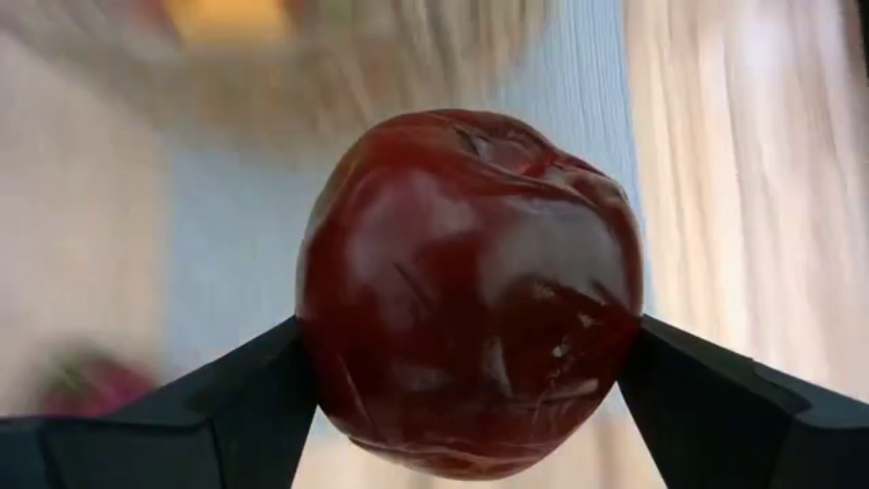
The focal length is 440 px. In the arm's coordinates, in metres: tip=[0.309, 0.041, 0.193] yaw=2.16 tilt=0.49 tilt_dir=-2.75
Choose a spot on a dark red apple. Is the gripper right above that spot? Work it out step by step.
Dark red apple: at (467, 294)
Spot straight below the gripper: (473, 322)
Offset right in the image ≈ -0.008 m
Offset up in the image ≈ 0.006 m
Image right, in the arm's axes = (cos(yaw), sin(yaw)) = (cos(2.16), sin(2.16)) = (-0.556, 0.831)
Image up, in the arm's axes = (-sin(yaw), cos(yaw)) = (-0.831, -0.556)
Move = offset right * image right + offset up * image up = -0.008 * (-0.556, 0.831) + 0.006 * (-0.831, -0.556) = (-0.001, -0.010) m
Goal = tip + move = (0.309, 0.041) + (-0.001, -0.010) = (0.308, 0.031) m
Distance to move = sqrt((-0.001)^2 + (-0.010)^2) = 0.010 m
Lined up (within 0.02 m)? 0.010 < 0.02, so yes
